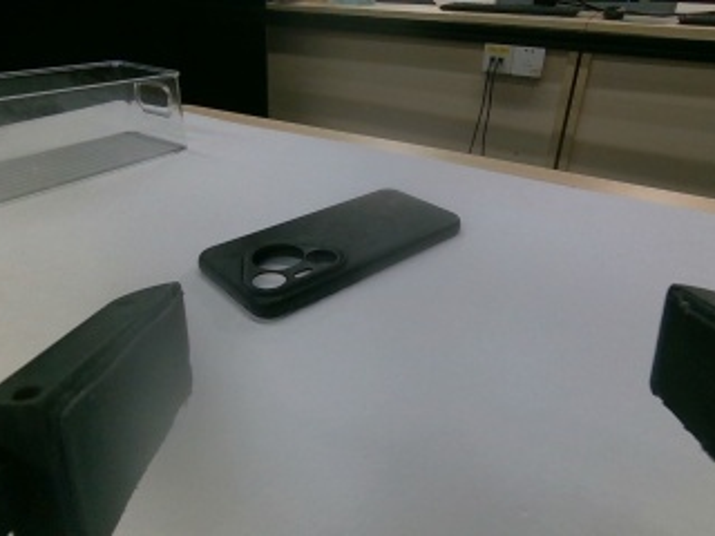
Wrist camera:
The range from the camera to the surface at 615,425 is 19.2 cm.
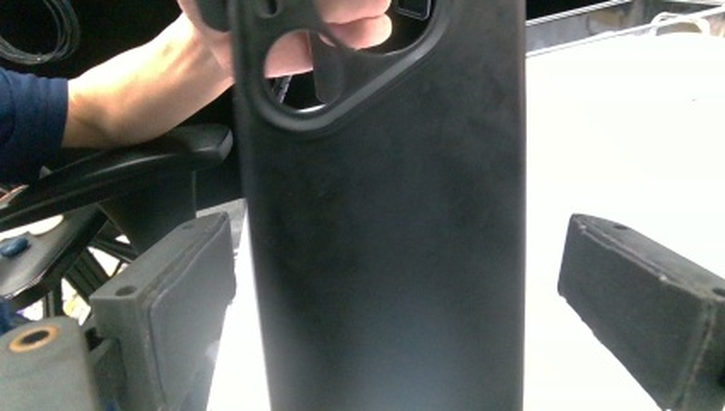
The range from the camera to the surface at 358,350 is 10.7 cm.
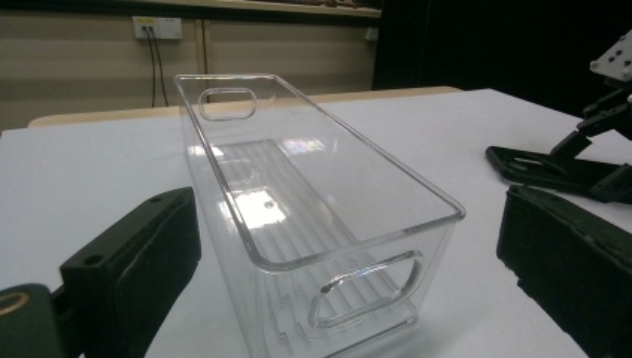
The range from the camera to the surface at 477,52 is 127.3 cm.
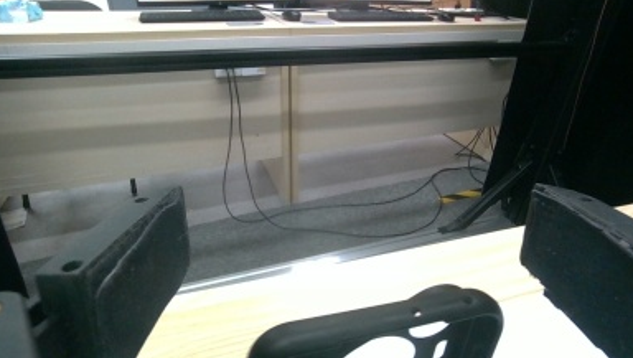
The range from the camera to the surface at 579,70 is 113.6 cm.
